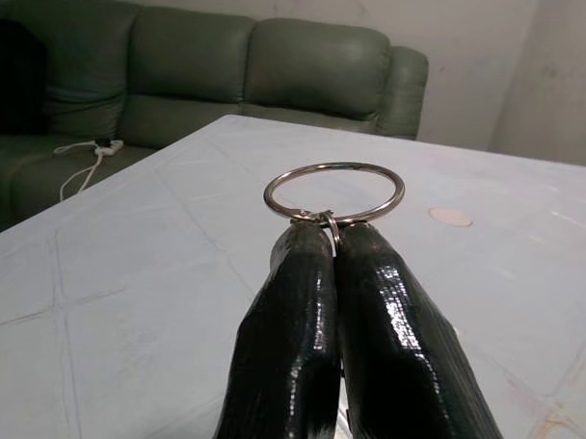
Is the point at 53,394 or the point at 79,344 the nearer one?
The nearer one is the point at 53,394.

How do the point at 558,431 and the point at 249,273 compare, which is closer to the camera?
The point at 558,431 sits closer.

Check: the point at 208,282 nearer than 20 in to camera? True or false?
true

